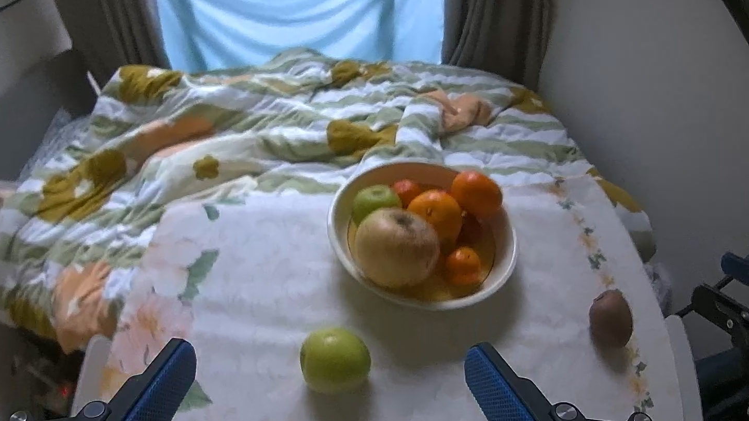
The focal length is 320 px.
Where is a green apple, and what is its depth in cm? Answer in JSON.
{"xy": [335, 360], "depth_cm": 21.6}
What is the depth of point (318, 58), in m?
1.070
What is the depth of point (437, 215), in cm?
28.6
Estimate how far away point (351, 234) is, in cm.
33.6
